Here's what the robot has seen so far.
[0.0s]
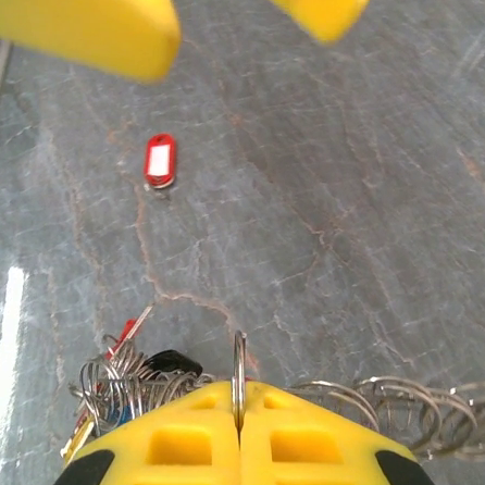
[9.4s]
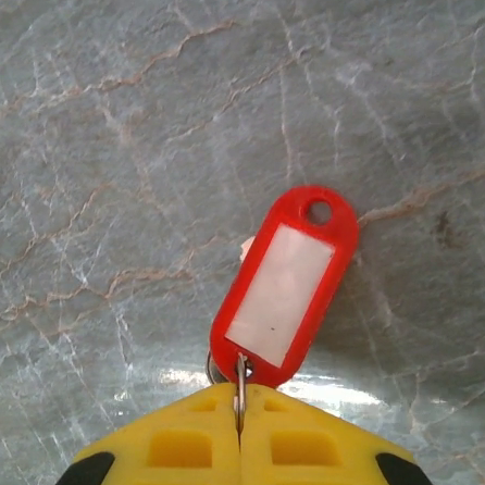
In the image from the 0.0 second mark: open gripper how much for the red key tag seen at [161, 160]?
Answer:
Something like 2.3 cm.
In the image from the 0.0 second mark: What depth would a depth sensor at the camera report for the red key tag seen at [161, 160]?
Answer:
Looks like 32.1 cm.
